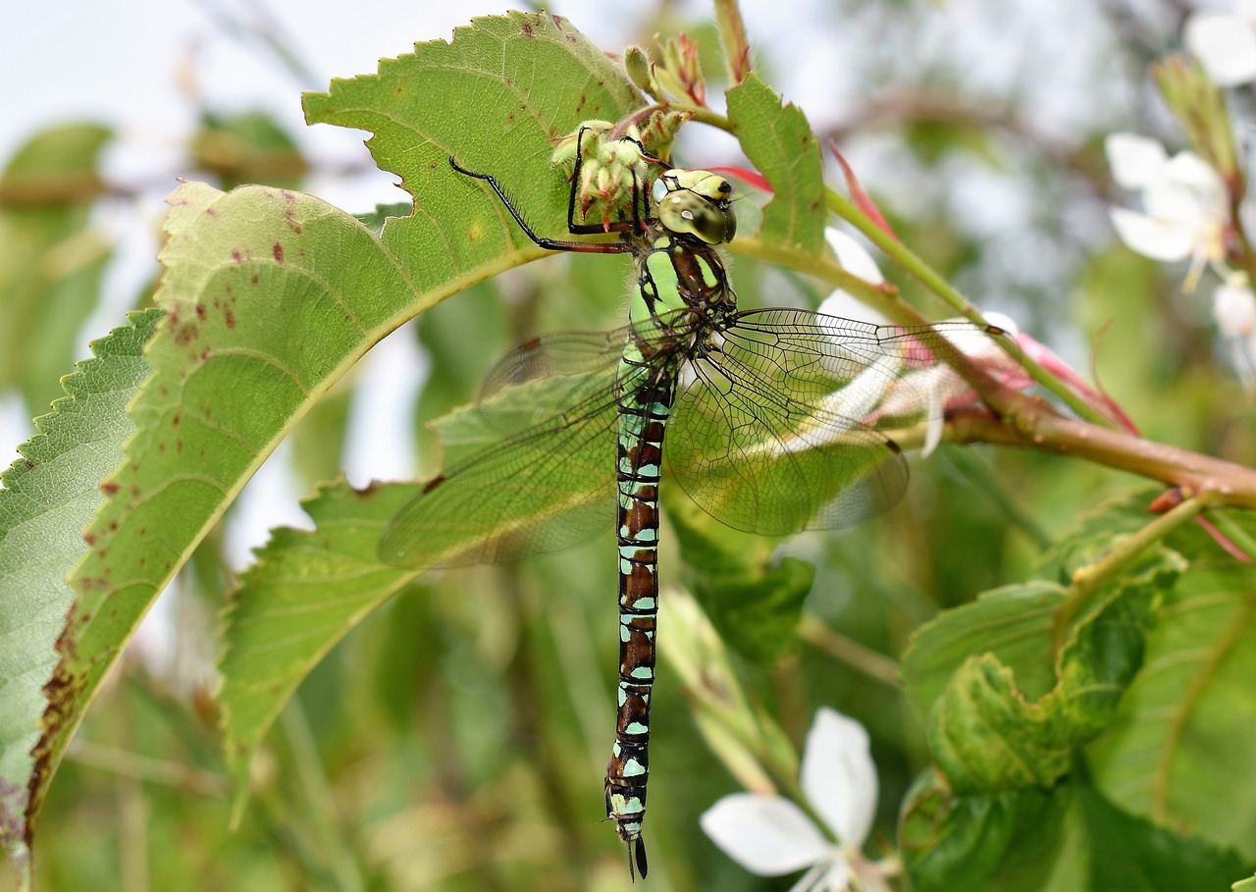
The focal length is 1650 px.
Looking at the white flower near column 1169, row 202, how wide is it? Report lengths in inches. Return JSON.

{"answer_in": 0.8}

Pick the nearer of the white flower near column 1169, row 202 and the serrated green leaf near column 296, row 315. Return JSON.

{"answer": "serrated green leaf"}

